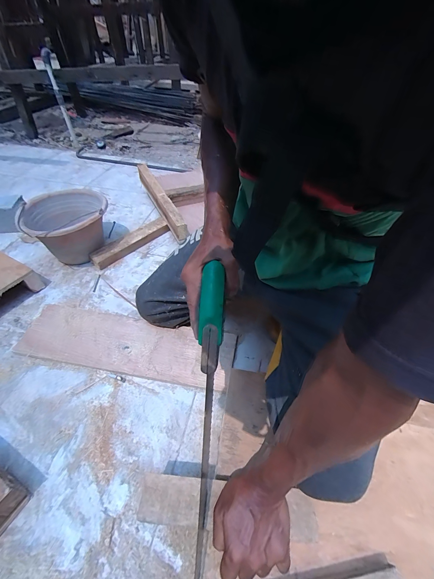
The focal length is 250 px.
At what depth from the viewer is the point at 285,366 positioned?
423 mm

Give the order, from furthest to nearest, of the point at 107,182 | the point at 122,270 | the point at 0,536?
the point at 107,182, the point at 122,270, the point at 0,536

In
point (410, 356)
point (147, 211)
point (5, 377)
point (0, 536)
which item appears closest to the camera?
point (410, 356)

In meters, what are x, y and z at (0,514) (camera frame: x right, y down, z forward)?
(-0.337, 0.349, 0.389)

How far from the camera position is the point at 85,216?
747mm

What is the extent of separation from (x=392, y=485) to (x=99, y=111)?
2834 millimetres

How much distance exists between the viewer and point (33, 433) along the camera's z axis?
50.5cm

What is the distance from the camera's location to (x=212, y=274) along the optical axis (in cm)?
32.8

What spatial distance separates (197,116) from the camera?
2034 millimetres

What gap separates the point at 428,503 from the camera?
38.5 cm

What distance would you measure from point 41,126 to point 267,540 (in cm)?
245.8

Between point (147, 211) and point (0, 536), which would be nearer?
point (0, 536)

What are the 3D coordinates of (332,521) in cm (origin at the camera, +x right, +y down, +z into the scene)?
(16.8, 34.1, 36.7)

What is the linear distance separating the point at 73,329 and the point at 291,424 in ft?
1.95

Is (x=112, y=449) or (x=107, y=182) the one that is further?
(x=107, y=182)

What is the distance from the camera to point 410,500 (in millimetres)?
387

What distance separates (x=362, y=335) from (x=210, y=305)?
0.19m

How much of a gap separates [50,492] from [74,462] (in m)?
0.05

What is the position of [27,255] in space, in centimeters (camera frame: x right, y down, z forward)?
(-65.0, -11.5, 86.0)

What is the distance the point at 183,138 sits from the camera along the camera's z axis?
1850mm

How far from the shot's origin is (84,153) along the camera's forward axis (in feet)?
5.03

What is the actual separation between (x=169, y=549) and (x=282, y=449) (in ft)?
0.98

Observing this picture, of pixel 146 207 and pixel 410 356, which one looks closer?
pixel 410 356
